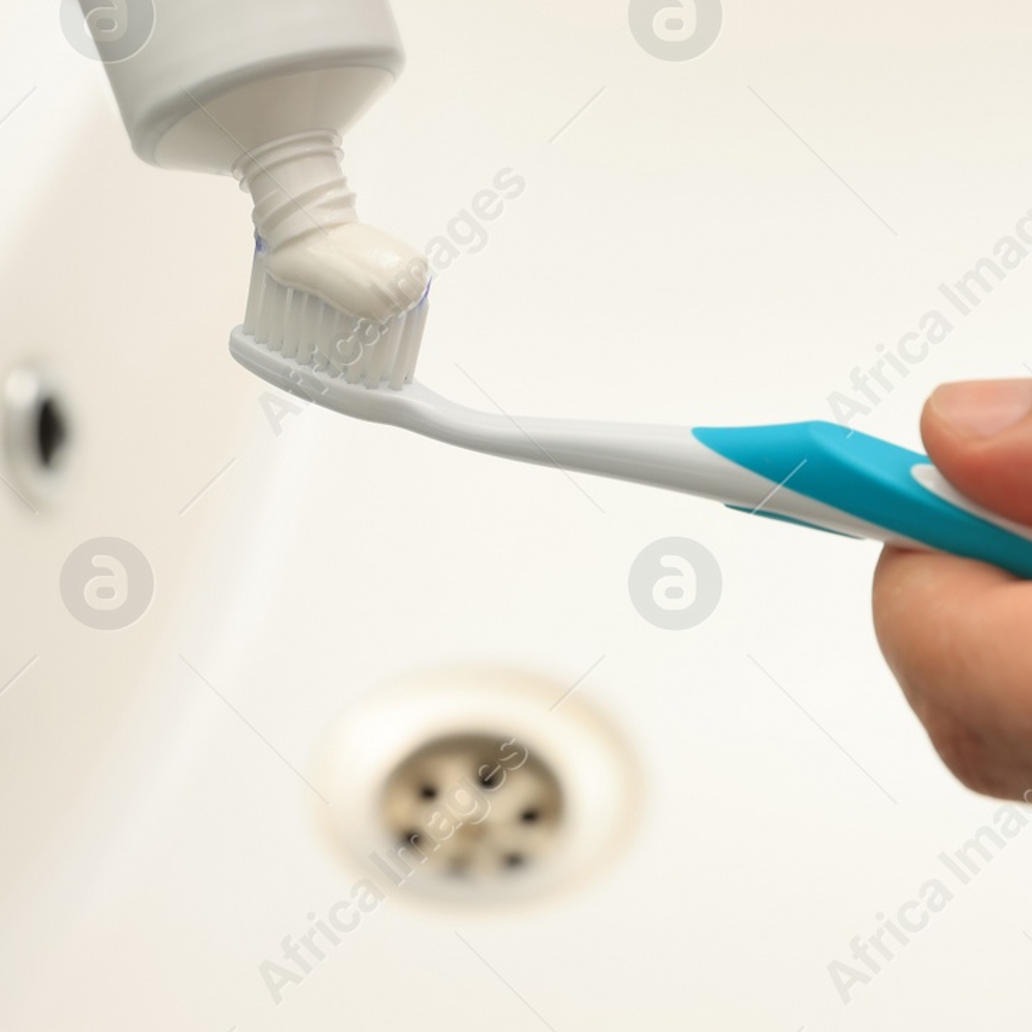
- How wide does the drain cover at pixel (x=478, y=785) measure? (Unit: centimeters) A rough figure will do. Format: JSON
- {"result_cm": 6}
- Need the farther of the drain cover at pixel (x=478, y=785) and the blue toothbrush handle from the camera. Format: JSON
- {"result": "drain cover"}
